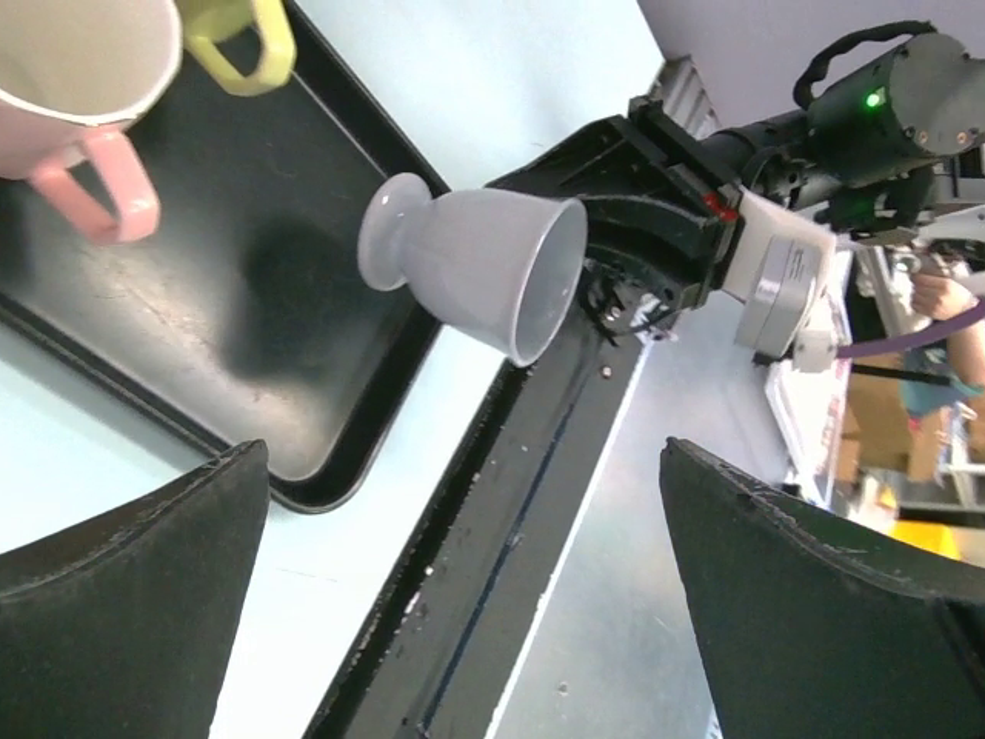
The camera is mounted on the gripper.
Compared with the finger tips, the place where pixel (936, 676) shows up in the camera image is lower.
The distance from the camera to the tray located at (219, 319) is 36cm.
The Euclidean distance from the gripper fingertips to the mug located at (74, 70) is 25cm.
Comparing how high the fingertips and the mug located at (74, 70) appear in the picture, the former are lower.
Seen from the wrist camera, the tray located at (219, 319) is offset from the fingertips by 14cm left.
